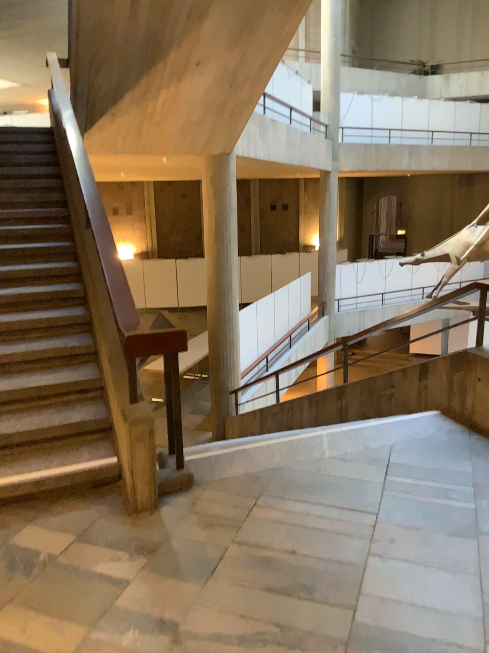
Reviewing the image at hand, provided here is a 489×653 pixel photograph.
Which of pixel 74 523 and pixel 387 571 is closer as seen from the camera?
pixel 387 571

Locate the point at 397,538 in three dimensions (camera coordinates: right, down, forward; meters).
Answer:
(0.70, 1.00, 2.47)

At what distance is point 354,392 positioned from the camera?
489cm

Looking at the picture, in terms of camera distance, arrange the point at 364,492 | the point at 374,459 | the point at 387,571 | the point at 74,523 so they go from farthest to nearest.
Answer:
the point at 374,459, the point at 364,492, the point at 74,523, the point at 387,571

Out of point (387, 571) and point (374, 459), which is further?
point (374, 459)

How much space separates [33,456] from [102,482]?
440 millimetres

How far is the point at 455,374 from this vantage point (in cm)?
376

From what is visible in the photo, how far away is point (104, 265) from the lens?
341 centimetres

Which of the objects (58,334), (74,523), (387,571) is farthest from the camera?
(58,334)

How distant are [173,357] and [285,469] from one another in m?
0.99

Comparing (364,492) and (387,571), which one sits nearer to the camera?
(387,571)

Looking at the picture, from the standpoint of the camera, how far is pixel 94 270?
3.43 meters

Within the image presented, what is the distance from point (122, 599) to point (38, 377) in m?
1.85

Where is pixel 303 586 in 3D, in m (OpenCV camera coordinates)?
(0.24, 1.08, 2.19)

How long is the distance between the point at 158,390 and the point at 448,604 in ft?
7.06

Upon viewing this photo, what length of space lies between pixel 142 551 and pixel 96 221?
214 centimetres

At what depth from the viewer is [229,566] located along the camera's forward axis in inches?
91.7

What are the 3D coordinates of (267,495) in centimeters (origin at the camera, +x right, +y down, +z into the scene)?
(13, 93, 289)

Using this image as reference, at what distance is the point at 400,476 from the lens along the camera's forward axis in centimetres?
301

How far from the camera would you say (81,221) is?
12.0 feet

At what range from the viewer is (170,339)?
2.67 meters

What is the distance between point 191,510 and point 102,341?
3.76ft

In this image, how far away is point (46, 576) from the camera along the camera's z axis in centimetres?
232
